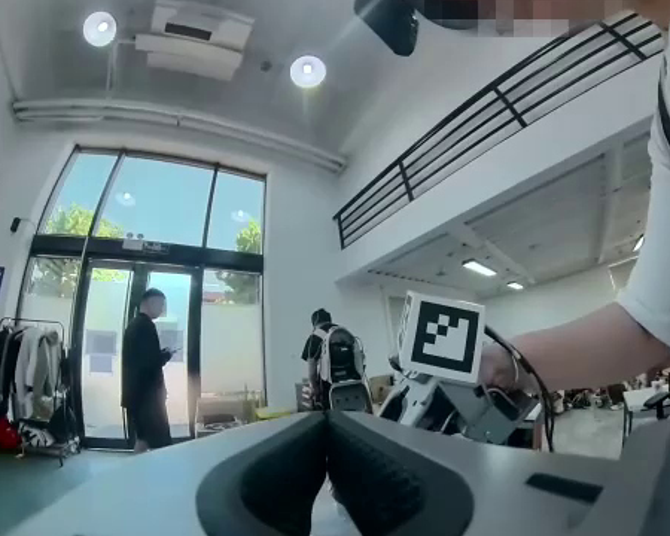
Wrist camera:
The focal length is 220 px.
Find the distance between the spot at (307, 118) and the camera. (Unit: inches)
214.9 in
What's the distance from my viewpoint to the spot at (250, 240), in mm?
4599 mm
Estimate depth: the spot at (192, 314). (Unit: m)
3.388 m
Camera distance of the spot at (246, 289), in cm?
410.5 cm
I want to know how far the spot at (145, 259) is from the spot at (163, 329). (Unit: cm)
127.9 cm
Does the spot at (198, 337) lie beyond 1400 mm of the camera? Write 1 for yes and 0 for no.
1
